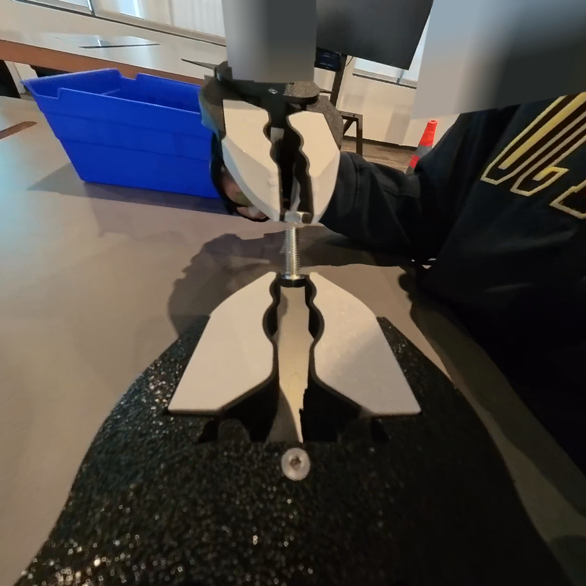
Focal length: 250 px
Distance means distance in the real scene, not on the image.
Next, the distance between the spot at (174, 19) and the spot at (20, 19).
Just about 1.509 meters.
How far away from the viewer does the bolt at pixel (291, 249) sit?
Depth: 0.126 meters.
the spot at (174, 19) vs the spot at (68, 427), which is further away
The spot at (174, 19) is deeper.
Checking: how far is the spot at (86, 158) from my camera right now?
I'd estimate 0.312 meters.
Compute the depth of the spot at (287, 204) in camera coordinates.
Somewhere near 0.192 meters.
What's the straight distance from the spot at (407, 461) over to the bolt at pixel (291, 249)?
It's about 0.098 meters.
Judging from the image, how far is the spot at (68, 427) from the spot at (287, 204)?
I'd say 0.198 meters.
